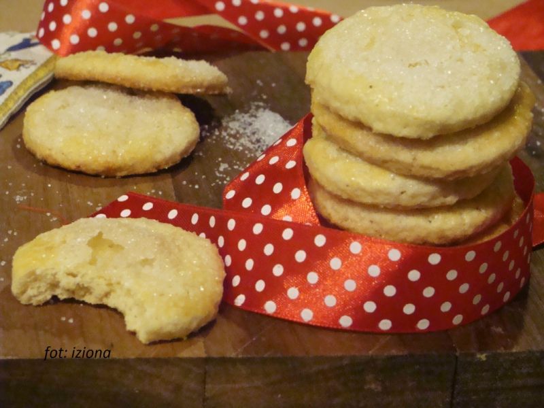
| the stack of cookie at [416, 125] grip opening | 6.6 centimetres |
| distance between the cookie at [438, 148] and the stack of cookie at [416, 125] | 1.1 centimetres |
